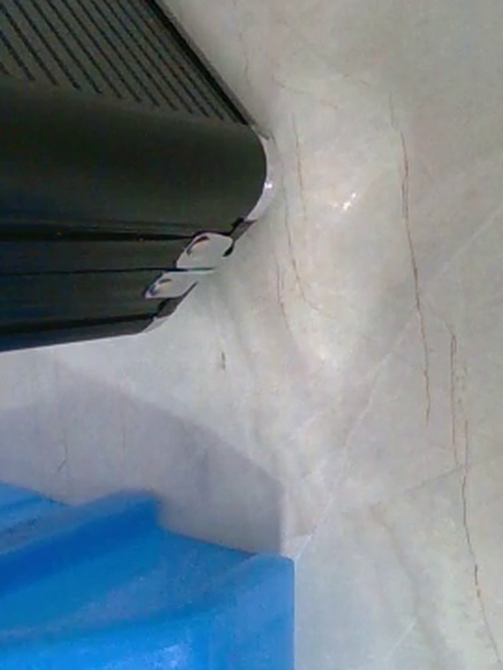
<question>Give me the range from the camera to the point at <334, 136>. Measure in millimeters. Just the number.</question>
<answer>176</answer>
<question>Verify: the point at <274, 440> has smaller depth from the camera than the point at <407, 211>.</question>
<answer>No.</answer>
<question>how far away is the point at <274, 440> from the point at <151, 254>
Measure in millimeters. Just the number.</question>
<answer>64</answer>
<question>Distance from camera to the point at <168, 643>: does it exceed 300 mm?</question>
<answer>No.</answer>
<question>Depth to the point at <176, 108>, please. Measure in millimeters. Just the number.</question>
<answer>145</answer>
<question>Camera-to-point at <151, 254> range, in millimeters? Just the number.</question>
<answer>156</answer>
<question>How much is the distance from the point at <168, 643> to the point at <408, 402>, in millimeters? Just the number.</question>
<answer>75</answer>
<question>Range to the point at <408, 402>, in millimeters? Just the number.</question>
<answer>171</answer>
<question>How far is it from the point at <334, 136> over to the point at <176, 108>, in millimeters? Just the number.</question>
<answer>46</answer>
